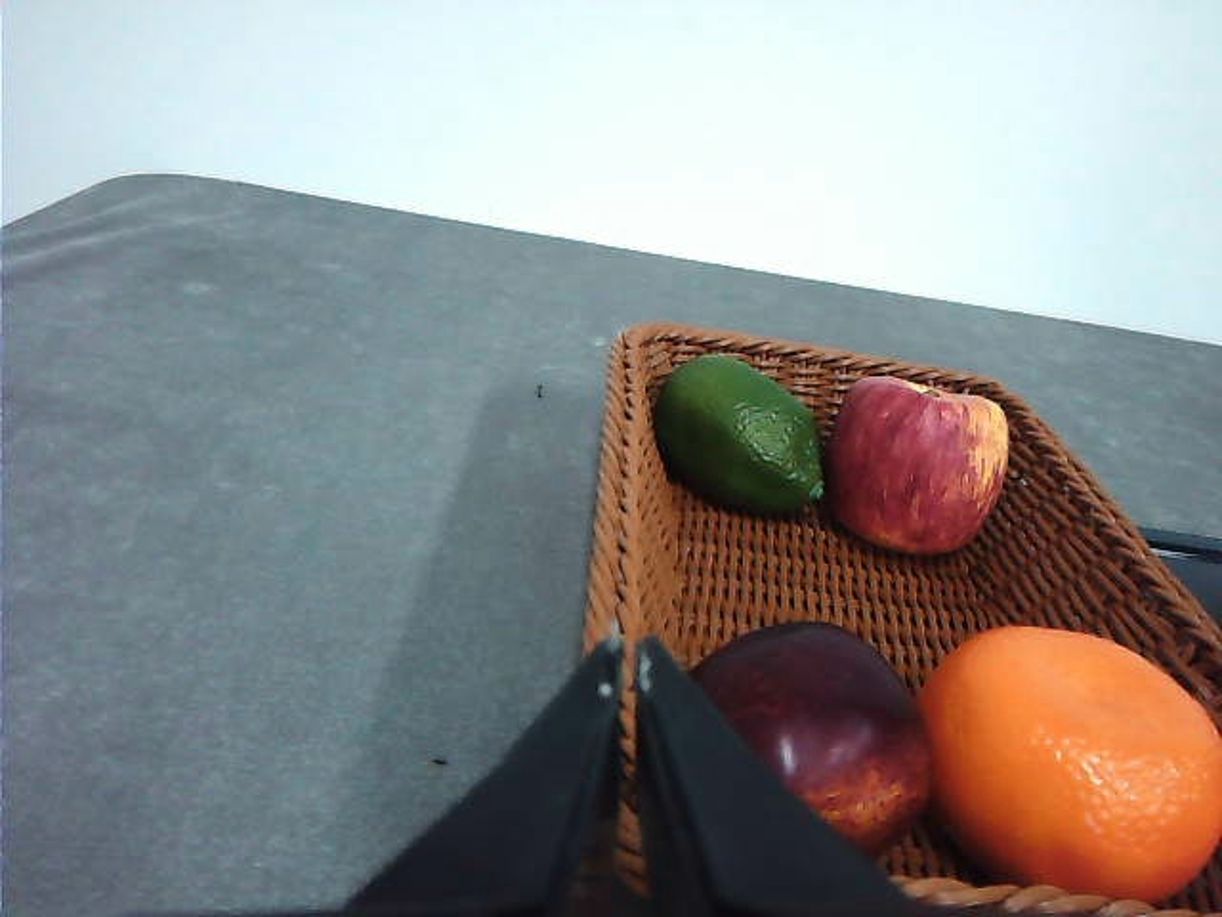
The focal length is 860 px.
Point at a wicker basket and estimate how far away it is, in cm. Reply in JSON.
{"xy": [684, 572], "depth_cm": 33.6}
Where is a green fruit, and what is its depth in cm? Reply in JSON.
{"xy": [736, 434], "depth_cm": 35.4}
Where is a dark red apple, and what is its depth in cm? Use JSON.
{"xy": [808, 692], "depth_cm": 21.0}
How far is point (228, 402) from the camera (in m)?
0.41
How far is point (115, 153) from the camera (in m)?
0.68
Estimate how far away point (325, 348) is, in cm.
47.2
